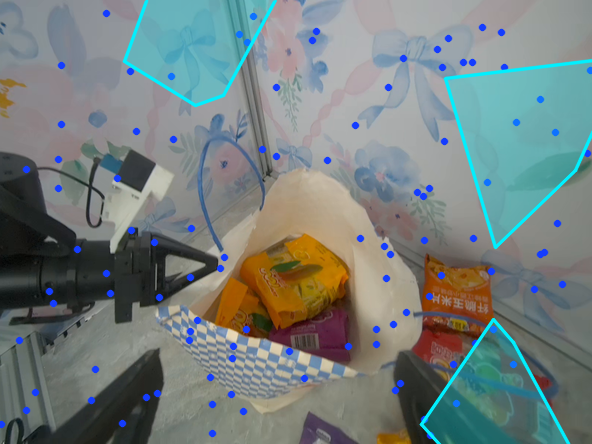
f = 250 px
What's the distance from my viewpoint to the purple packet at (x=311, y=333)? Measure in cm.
42.2 centimetres
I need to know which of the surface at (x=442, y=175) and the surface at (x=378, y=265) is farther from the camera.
the surface at (x=442, y=175)
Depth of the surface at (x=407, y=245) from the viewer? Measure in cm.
62.2 centimetres
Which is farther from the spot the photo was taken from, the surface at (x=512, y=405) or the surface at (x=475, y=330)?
the surface at (x=475, y=330)
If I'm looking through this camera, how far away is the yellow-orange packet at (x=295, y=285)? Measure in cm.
44.3 centimetres
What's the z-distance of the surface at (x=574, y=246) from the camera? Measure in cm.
40.1 centimetres
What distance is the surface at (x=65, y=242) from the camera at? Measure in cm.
21.2 centimetres
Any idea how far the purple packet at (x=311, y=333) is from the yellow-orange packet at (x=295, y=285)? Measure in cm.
7.9 centimetres
